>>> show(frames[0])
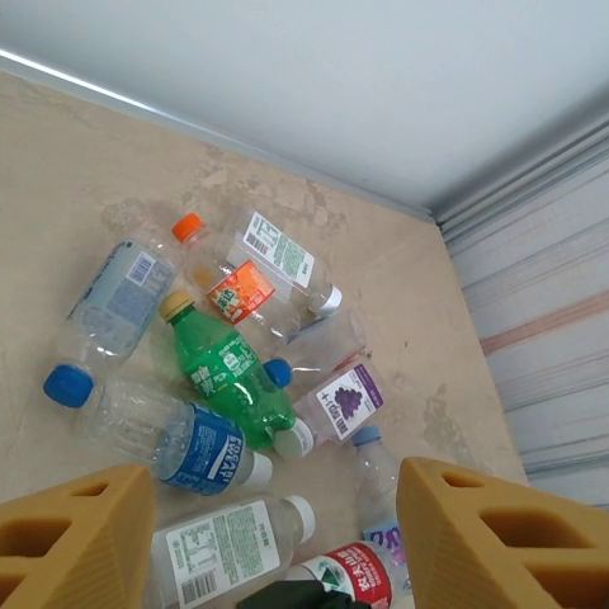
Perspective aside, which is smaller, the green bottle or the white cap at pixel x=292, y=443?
The white cap.

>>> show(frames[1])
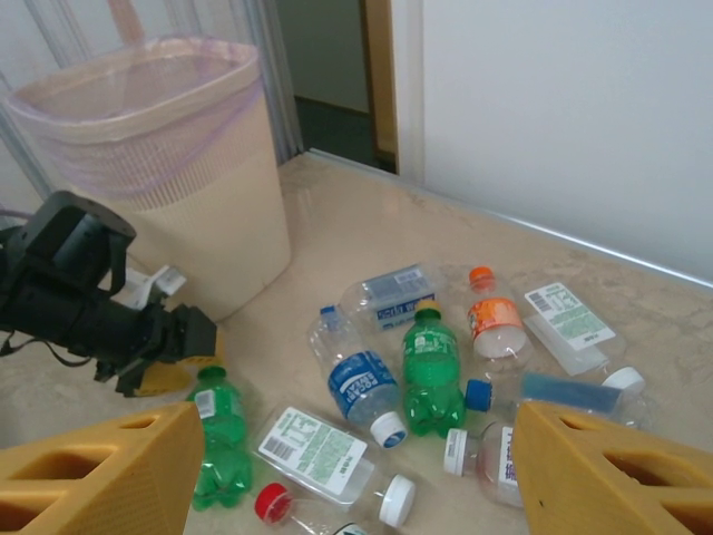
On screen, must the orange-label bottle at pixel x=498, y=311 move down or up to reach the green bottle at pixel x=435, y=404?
Down.

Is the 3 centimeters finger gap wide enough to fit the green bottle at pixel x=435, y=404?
No.

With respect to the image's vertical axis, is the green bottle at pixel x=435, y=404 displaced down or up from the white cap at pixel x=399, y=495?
Up.

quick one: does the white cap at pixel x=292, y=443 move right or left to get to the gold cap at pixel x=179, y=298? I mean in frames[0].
Left.

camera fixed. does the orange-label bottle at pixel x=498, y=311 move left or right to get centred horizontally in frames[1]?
Left.

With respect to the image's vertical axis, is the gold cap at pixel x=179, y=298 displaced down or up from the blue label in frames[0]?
Up.

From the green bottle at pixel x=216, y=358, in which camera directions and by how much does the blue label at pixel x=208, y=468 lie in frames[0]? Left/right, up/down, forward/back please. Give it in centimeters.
0.1 centimeters left, 7.8 centimeters down and 5.0 centimeters back.

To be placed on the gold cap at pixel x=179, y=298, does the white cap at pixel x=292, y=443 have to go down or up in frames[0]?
Up.

